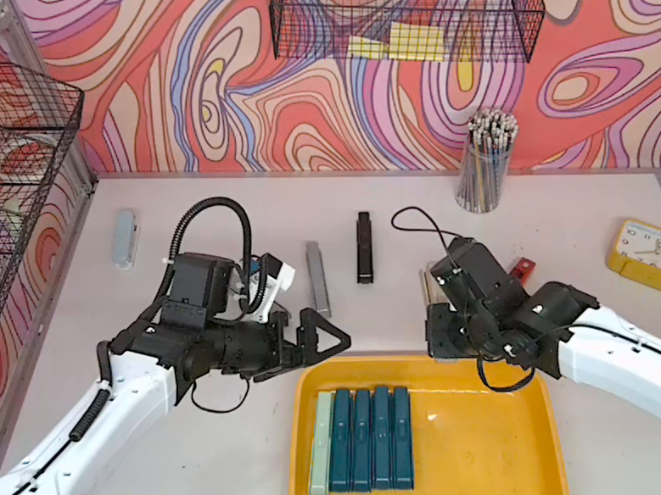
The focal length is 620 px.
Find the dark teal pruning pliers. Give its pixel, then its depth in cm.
(340, 398), 91.0 cm
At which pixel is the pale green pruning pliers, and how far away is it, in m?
(322, 404), 0.892 m
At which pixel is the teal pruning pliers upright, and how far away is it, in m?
(401, 419), 0.869 m
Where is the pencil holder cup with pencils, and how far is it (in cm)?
(492, 133), 103.8 cm
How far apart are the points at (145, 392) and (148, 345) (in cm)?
6.2
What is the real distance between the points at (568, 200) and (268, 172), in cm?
59.6
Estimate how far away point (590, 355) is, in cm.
54.3
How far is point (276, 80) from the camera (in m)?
1.11
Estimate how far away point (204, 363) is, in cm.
63.2
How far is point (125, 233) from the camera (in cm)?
108.8
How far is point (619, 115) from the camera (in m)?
1.18
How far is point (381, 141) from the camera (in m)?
1.22
